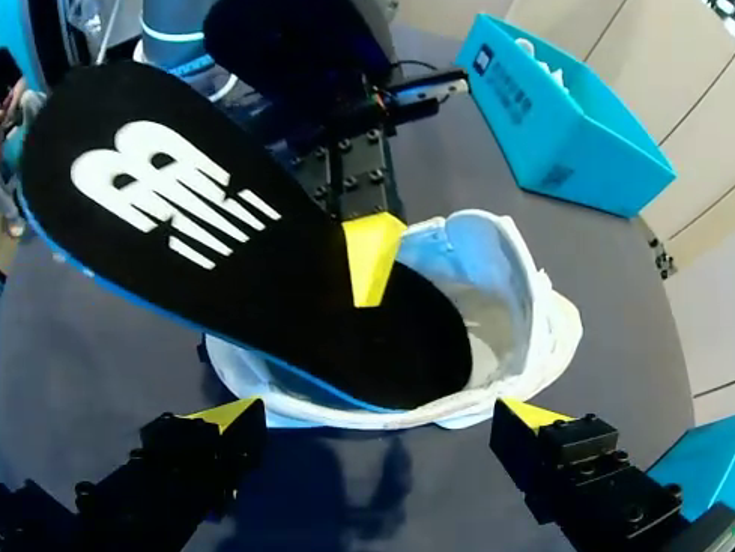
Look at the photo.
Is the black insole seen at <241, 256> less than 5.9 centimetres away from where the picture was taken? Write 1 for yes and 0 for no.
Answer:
0
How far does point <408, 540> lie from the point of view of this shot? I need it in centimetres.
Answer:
Estimated at 17.4 centimetres.
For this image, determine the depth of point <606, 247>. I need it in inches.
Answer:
It's roughly 14.8 inches from the lens.
